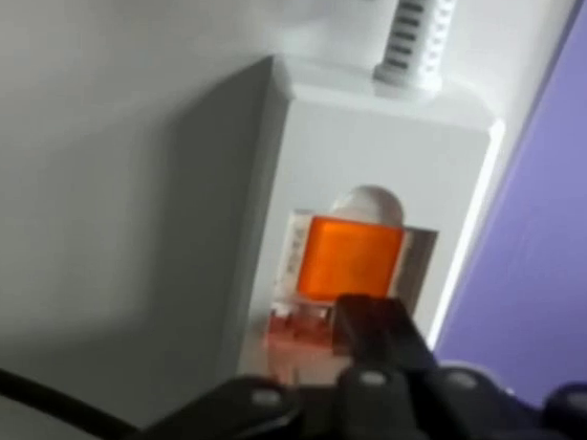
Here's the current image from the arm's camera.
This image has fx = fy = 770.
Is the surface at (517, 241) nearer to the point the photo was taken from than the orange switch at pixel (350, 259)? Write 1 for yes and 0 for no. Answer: 0
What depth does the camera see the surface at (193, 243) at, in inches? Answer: About 8.4 in.
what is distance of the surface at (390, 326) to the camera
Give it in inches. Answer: About 6.0 in.
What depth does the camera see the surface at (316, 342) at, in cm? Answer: About 18.2 cm.
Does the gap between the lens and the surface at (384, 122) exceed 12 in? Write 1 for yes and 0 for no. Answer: 0
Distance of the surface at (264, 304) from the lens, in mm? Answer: About 178 mm.
